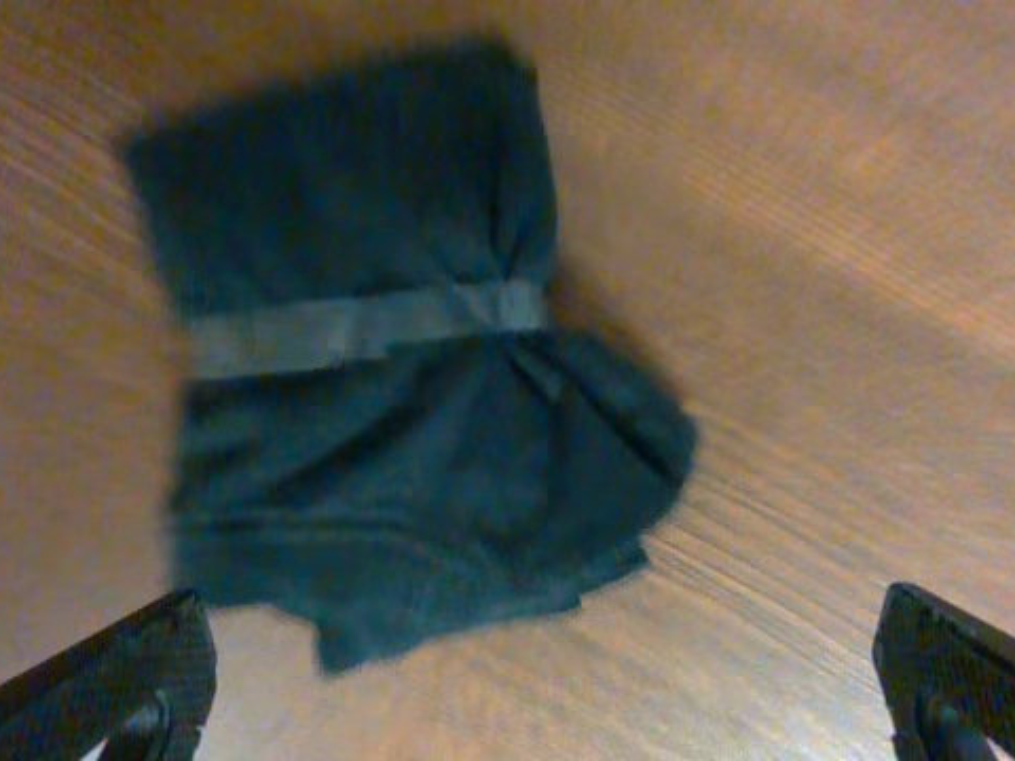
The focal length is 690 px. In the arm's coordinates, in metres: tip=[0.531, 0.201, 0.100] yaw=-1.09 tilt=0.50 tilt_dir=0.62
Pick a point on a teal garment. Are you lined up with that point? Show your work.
Teal garment: pixel (428, 483)
Where the gripper would land: (575, 510)
Error right in the picture ~ -0.044 m
Error up in the picture ~ 0.007 m
Picture right, in the arm's axes = (cos(yaw), sin(yaw)) = (cos(-1.09), sin(-1.09)) = (0.462, -0.887)
Picture up, in the arm's axes = (-sin(yaw), cos(yaw)) = (0.887, 0.462)
Move = error right * picture right + error up * picture up = -0.044 * (0.462, -0.887) + 0.007 * (0.887, 0.462) = (-0.014, 0.042) m
Goal = tip + move = (0.531, 0.201) + (-0.014, 0.042) = (0.517, 0.243) m
Length of the move = sqrt((-0.014)**2 + 0.042**2) = 0.044 m
Lined up (within 0.02 m)? 0.044 >= 0.02, so no
